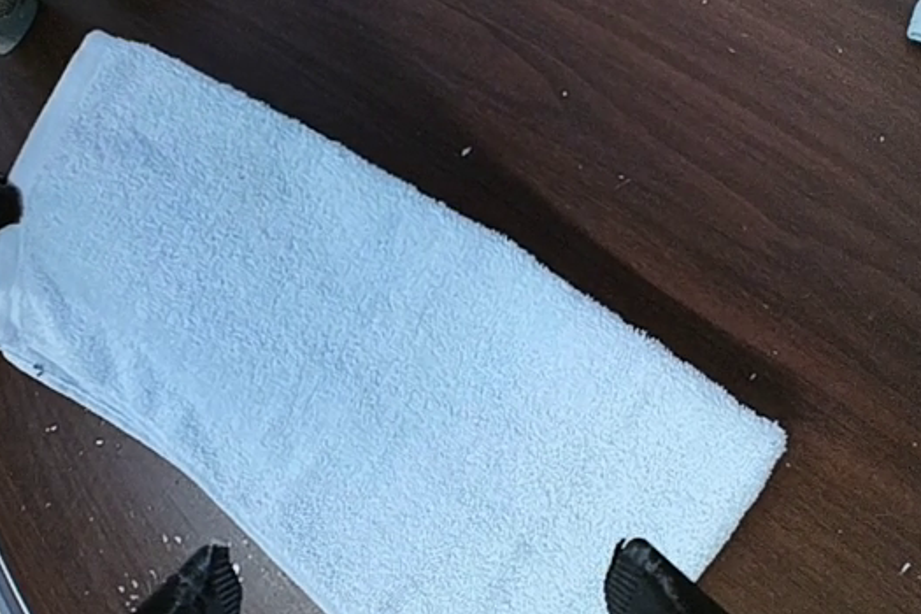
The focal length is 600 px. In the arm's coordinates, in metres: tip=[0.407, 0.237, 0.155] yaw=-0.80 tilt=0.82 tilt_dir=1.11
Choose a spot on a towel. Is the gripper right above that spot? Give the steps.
Towel: at (430, 425)
Where the gripper would land: (538, 514)
Gap right in the picture ≈ -0.042 m
Gap up in the picture ≈ 0.036 m
Picture right, in the arm's axes = (cos(yaw), sin(yaw)) = (cos(-0.80), sin(-0.80)) = (0.697, -0.717)
Picture up, in the arm's axes = (-sin(yaw), cos(yaw)) = (0.717, 0.697)
Move = gap right × picture right + gap up × picture up = -0.042 × (0.697, -0.717) + 0.036 × (0.717, 0.697) = (-0.003, 0.055) m
Goal = tip + move = (0.407, 0.237) + (-0.003, 0.055) = (0.404, 0.292) m
Length of the move = √((-0.003)² + 0.055²) = 0.055 m
Lined up (within 0.02 m)? 0.055 ≥ 0.02, so no
